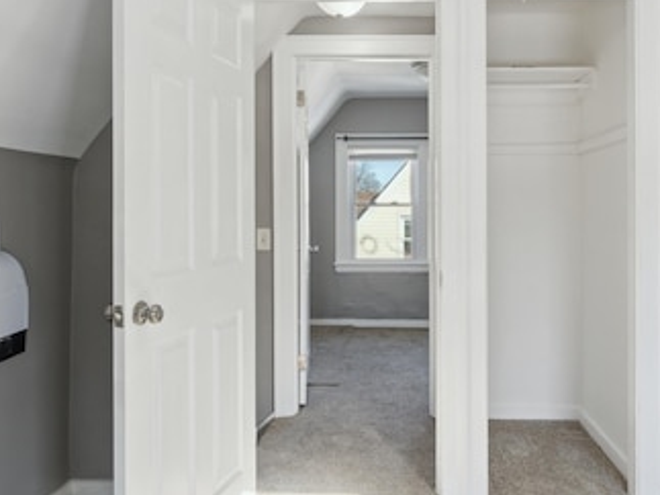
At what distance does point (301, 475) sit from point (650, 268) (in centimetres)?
164

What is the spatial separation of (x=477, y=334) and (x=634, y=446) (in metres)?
0.73

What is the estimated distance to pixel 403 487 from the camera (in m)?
2.49

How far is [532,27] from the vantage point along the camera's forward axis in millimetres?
3068

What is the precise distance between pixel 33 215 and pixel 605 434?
8.31 feet

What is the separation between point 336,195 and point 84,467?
412 centimetres

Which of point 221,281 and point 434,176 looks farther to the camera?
point 434,176

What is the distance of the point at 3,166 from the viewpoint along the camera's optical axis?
2050 millimetres

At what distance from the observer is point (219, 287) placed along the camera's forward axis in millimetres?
2126

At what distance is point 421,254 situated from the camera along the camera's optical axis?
6.26 m

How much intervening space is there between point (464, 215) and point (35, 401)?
1658 millimetres

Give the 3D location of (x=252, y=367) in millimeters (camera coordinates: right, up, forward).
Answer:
(-284, -453, 2421)

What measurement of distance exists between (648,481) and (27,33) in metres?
2.56

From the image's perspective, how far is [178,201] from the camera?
1872 millimetres

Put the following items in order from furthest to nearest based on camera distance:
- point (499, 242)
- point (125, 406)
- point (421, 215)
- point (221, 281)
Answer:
point (421, 215) → point (499, 242) → point (221, 281) → point (125, 406)

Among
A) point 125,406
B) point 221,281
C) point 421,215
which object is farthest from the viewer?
point 421,215

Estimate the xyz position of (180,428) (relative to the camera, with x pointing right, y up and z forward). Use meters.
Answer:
(-0.44, -0.54, 1.93)

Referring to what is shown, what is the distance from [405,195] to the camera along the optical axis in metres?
6.32

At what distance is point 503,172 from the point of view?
3.14 meters

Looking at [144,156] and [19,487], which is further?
[19,487]

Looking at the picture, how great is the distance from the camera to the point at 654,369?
221cm

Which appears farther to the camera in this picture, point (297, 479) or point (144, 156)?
point (297, 479)

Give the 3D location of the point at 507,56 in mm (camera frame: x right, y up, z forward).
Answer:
(966, 1033, 3170)
